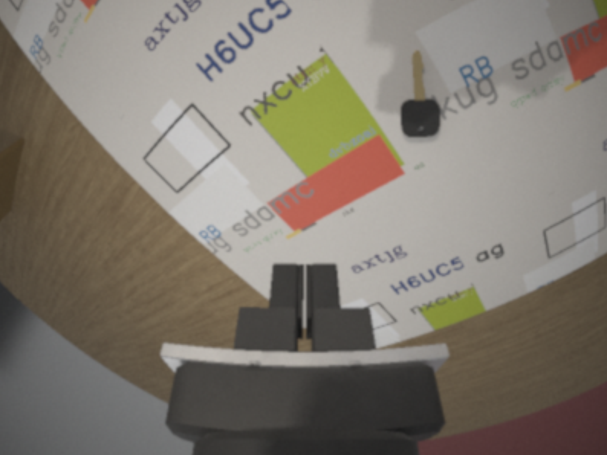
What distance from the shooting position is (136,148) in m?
0.204

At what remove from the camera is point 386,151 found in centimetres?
18.1

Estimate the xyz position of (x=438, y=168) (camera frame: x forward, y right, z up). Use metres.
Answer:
(0.182, 0.085, 0.037)

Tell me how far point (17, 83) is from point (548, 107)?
1872 mm

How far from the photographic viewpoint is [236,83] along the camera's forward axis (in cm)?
16.6

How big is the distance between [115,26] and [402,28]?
17.7 centimetres

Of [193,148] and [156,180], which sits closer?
[193,148]

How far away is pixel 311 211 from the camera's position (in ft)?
0.716

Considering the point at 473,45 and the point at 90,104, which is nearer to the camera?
the point at 473,45

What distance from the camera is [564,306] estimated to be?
1361 millimetres

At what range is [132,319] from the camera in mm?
2102

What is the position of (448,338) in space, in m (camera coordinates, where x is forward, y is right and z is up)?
(1.647, 0.868, -0.674)

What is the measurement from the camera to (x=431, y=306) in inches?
10.54

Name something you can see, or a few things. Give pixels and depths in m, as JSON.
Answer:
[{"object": "key", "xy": [419, 107], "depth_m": 0.157}]

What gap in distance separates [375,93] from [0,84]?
194.4 cm

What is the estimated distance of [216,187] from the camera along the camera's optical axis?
217 mm

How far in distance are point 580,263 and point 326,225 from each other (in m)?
0.247
